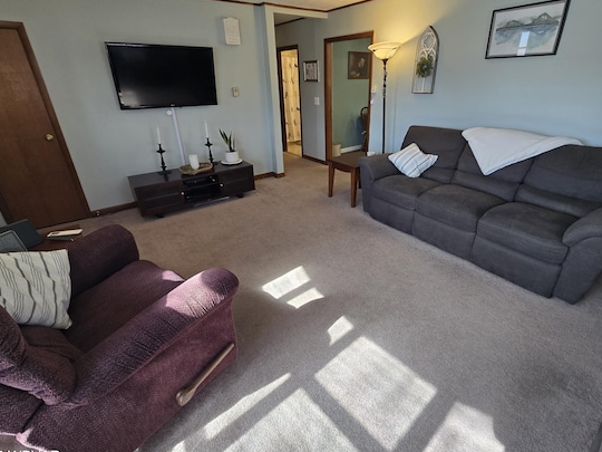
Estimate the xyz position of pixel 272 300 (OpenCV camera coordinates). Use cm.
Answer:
(-19, 52, 216)

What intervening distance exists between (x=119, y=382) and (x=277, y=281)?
1.38m

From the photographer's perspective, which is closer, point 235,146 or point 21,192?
point 21,192

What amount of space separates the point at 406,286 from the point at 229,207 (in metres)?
2.39

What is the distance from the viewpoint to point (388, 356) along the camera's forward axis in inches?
66.6

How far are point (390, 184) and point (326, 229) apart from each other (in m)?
0.78

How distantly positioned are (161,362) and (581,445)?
5.65ft

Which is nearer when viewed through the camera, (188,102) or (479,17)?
(479,17)

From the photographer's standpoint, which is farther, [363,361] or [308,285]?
[308,285]

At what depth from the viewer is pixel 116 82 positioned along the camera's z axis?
328 centimetres

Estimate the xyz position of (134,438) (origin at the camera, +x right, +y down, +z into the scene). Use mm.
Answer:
(-624, 795, 1214)

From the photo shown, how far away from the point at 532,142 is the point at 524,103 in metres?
0.51

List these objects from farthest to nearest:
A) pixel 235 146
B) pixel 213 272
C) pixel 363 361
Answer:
pixel 235 146 > pixel 363 361 > pixel 213 272

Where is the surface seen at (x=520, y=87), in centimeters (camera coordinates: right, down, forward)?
(207, -131, 272)

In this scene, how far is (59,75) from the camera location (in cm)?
310

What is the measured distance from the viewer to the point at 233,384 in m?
1.59

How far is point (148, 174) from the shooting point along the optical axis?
3.71m

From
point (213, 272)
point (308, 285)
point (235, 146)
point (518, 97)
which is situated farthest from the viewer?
point (235, 146)

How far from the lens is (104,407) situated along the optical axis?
1088 mm

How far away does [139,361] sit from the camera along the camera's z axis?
3.48ft

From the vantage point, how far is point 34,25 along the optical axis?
2.87 meters

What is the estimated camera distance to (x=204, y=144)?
13.4 feet

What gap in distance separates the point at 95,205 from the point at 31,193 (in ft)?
1.83
